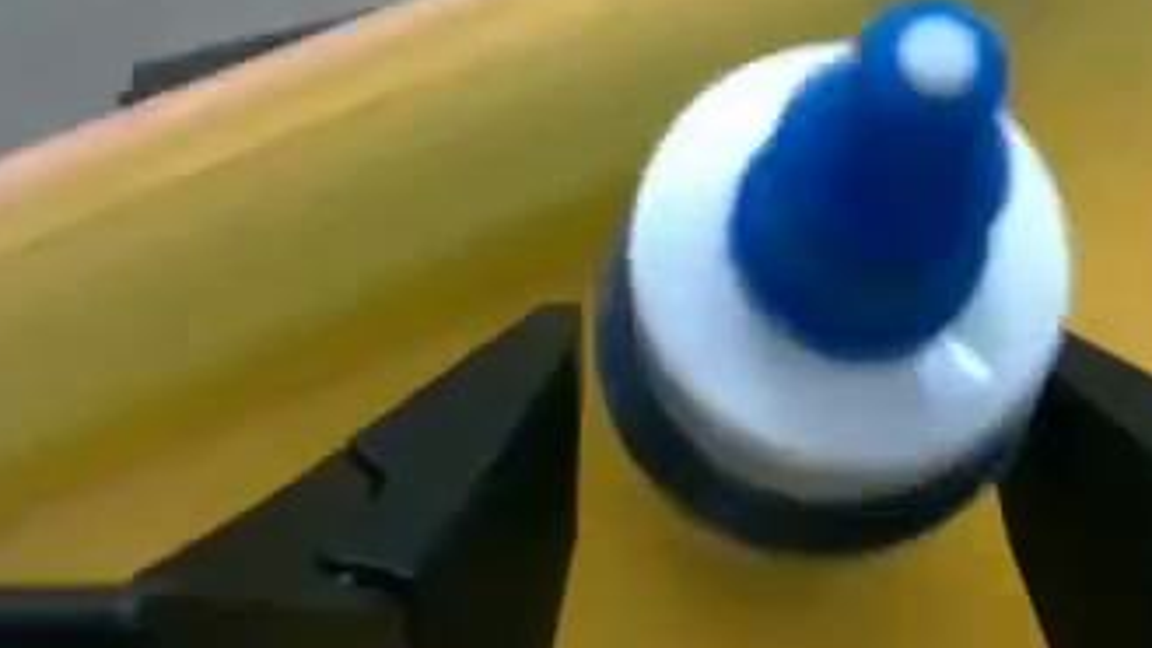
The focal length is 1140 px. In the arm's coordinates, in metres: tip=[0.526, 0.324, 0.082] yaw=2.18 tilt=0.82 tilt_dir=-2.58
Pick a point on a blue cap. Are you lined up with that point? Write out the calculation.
Blue cap: pixel (842, 274)
Spot straight below the gripper: (807, 370)
Offset right in the picture ≈ -0.003 m
Offset up in the picture ≈ -0.006 m, after correcting for the viewing angle (in raw pixels, the point is above the landing spot)
Picture right, in the arm's axes = (cos(yaw), sin(yaw)) = (cos(2.18), sin(2.18)) = (-0.572, 0.820)
Picture up, in the arm's axes = (-sin(yaw), cos(yaw)) = (-0.820, -0.572)
Move = offset right × picture right + offset up × picture up = -0.003 × (-0.572, 0.820) + (-0.006) × (-0.820, -0.572) = (0.007, 0.001) m
Target = tip + move = (0.526, 0.324) + (0.007, 0.001) = (0.533, 0.325) m
Distance to move = √(0.007² + 0.001²) = 0.007 m
Lined up (within 0.02 m)? 0.007 < 0.02, so yes
